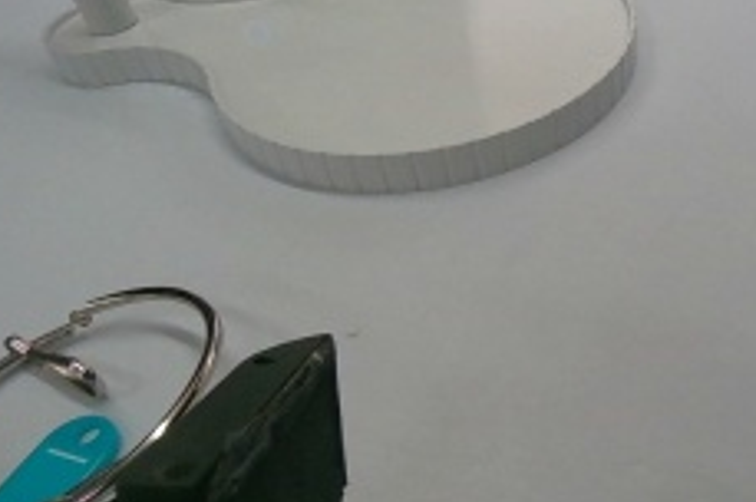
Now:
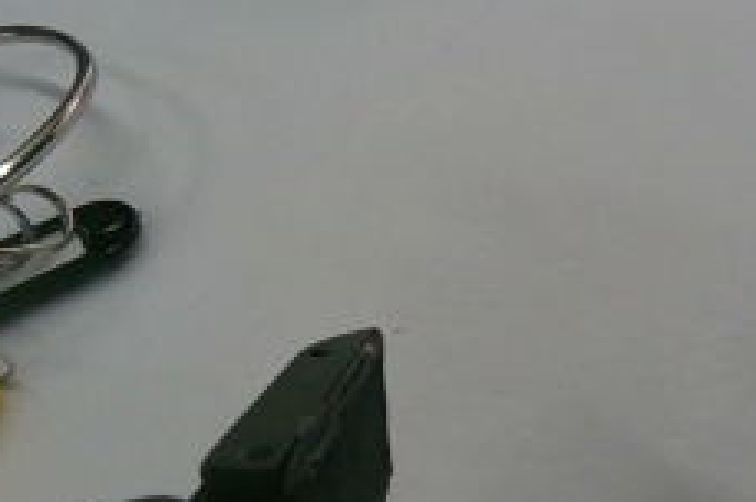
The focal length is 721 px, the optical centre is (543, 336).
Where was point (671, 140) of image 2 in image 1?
[723, 333]
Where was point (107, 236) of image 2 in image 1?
hidden
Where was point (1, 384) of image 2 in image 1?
out of view
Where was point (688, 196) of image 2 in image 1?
[744, 387]
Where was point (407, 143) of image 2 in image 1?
[486, 357]
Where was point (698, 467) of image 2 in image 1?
out of view
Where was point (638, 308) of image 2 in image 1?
out of view
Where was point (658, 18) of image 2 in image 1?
[697, 215]
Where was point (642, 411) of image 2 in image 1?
out of view
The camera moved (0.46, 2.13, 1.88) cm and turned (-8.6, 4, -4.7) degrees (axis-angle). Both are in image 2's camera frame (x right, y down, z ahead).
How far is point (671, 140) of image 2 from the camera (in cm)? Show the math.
Match in image 1: (723, 333)
Lens distortion: small
With the camera's turn undone = (723, 333) rotated by (8.6, -4, 4.7) degrees = (676, 238)
Shift in y = 238 − 140 = 98 px
Pixels from centre = 238 − 336 = -98 px
Depth = (focal length × move down − pixels from centre × move ahead) / shift = (721 × 2.13 − (-98) × 1.88) / 98 = (1535.73 − (-184.24)) / 98 = 1719.97 / 98 = 17.6 cm
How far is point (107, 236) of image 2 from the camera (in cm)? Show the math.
Match in image 1: hidden, so can't triangulate
Depth by eye ≈ 15.1 cm
